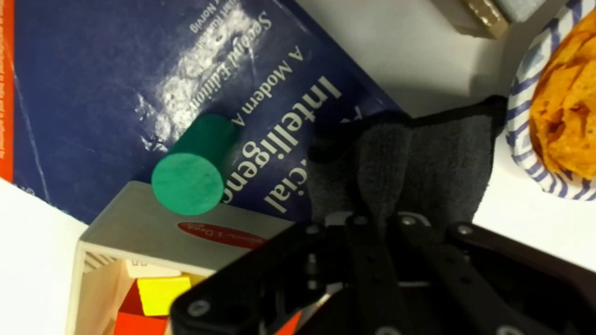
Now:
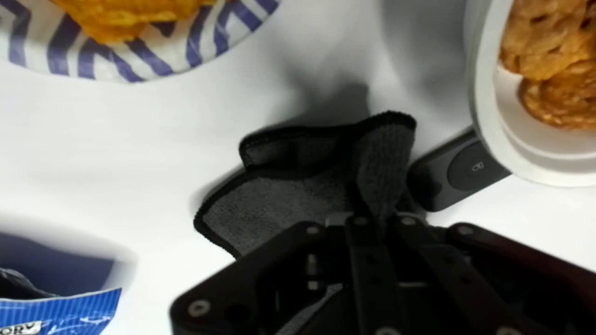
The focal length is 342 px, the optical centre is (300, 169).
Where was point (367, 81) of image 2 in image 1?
out of view
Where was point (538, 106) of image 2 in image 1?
out of view
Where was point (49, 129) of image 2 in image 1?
hidden
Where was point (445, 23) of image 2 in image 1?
out of view
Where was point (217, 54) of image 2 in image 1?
out of view
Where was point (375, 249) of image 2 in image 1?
on the gripper
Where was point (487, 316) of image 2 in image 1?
on the gripper
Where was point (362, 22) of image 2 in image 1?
out of view
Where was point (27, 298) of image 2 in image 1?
hidden
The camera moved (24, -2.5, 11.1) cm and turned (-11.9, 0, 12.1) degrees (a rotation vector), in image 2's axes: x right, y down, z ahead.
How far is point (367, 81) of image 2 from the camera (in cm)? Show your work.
Match in image 1: out of view, so can't triangulate
Depth ≈ 17.7 cm
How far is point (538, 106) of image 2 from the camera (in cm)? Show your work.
Match in image 1: out of view, so can't triangulate
Depth ≈ 17.2 cm
